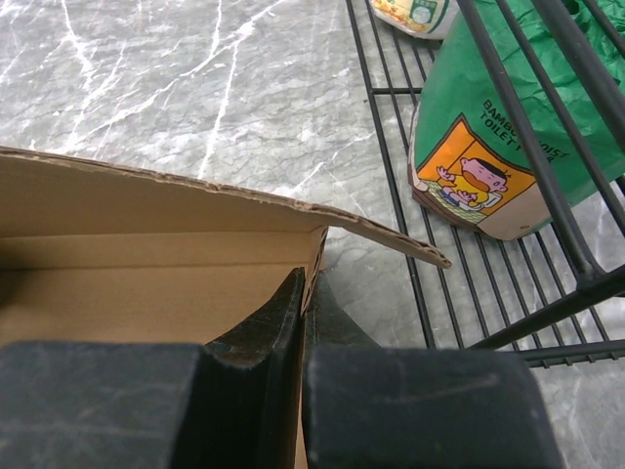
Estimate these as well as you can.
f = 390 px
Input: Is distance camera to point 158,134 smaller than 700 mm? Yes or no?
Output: yes
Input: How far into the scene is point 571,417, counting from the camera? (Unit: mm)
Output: Around 205 mm.
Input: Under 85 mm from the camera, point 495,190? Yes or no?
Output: no
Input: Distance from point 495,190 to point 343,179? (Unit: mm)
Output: My estimate is 109 mm.
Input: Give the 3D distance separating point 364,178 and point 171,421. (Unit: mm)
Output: Around 254 mm, point to point.
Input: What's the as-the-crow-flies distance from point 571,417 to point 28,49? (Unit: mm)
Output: Best guess: 478 mm.
